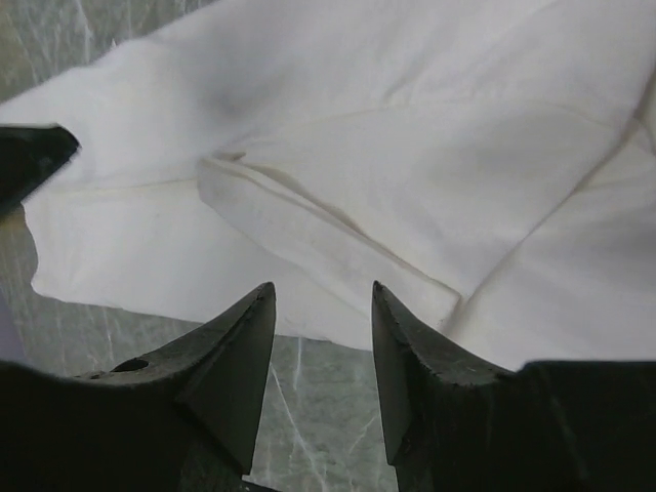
Please verify whether the lens is less than 160 millimeters from the surface at (325, 83). -> no
Please verify whether the lens is less than 100 millimeters from the surface at (496, 27). -> no
Please verify whether the lens is less than 180 millimeters from the surface at (173, 128). -> no
Please verify whether the lens is less than 1000 millimeters from the surface at (58, 248). -> yes
Please verify whether the lens is less than 400 millimeters from the surface at (346, 92). -> yes
